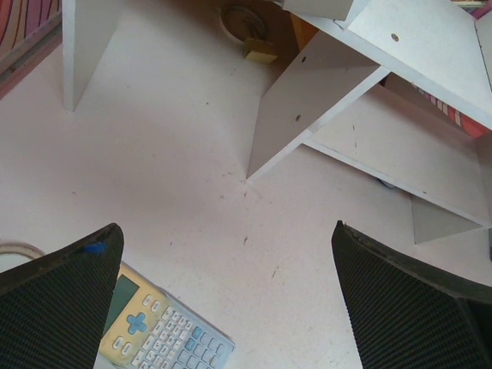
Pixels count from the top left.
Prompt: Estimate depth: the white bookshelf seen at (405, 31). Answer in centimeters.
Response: about 28.4 cm

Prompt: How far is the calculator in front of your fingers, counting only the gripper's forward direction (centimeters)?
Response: about 1.6 cm

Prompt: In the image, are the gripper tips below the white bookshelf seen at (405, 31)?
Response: yes

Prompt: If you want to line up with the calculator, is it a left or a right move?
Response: left

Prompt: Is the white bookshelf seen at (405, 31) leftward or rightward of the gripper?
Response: right

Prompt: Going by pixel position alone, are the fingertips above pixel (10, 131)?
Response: no

